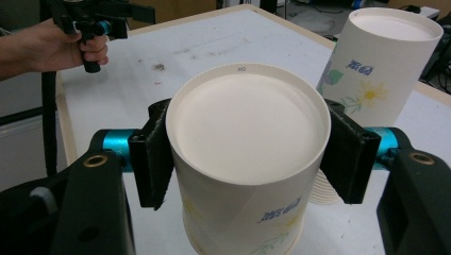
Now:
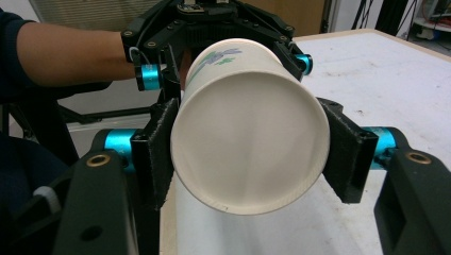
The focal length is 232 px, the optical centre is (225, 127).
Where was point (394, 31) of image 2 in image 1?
[274, 1]
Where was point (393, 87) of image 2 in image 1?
[259, 59]
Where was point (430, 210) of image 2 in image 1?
on the gripper
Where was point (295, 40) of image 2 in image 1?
[183, 21]
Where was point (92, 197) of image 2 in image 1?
on the gripper
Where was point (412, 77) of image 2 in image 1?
[273, 48]
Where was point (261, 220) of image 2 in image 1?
hidden
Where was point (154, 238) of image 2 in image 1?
hidden
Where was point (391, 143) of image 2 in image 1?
on the gripper
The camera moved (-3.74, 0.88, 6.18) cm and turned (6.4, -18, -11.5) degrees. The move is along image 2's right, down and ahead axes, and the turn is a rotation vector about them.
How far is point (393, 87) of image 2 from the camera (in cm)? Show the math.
Match in image 1: (259, 59)
Lens distortion: small
Corrected for the turn = (259, 59) rotated by (-6.4, 18, 11.5) degrees = (349, 97)
Parallax in x = 349 − 393 = -44 px
Pixels from centre = 349 − 225 = 124 px
Depth = (focal length × move right − pixels from centre × move ahead) / parallax = (232 × (-3.74) − 124 × 6.18) / (-44) = (-867.68 − 766.32) / (-44) = -1634 / (-44) = 37.1 cm
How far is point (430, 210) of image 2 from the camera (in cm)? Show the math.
Match in image 1: it moves with the camera, so can't triangulate
Estimated depth ≈ 5.2 cm
